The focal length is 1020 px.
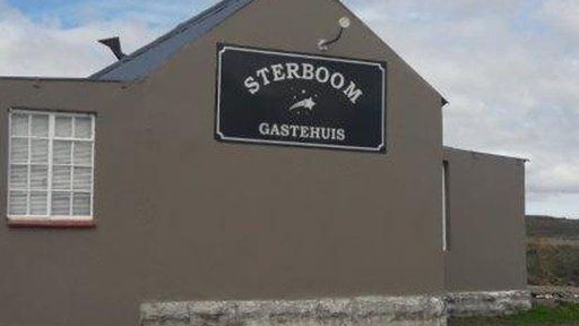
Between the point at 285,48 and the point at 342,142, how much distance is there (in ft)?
5.21

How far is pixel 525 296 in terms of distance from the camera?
20.8m

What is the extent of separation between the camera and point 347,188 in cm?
1467

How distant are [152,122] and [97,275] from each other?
208 centimetres

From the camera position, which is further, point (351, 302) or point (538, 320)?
point (538, 320)

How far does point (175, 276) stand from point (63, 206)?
1.75 m

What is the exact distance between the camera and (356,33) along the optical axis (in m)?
14.9

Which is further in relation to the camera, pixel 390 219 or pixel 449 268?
pixel 449 268

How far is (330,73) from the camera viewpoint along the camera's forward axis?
14626 millimetres

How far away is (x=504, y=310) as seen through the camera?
20.3 metres

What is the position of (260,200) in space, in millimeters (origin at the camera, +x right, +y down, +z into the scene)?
(-395, 519, 13966)

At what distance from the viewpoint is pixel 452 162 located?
19201mm

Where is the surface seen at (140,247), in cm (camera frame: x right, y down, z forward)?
(-190, 108, 1294)

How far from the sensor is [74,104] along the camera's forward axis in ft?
41.3

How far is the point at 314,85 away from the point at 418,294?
3472 mm

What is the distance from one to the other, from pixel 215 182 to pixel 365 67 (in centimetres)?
298

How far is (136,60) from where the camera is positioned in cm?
1680

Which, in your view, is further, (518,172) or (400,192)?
(518,172)

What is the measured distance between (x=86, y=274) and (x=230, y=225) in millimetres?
2138

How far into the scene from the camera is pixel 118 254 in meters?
12.8

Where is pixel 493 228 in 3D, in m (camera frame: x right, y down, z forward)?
(3.98, 1.27, 20.22)
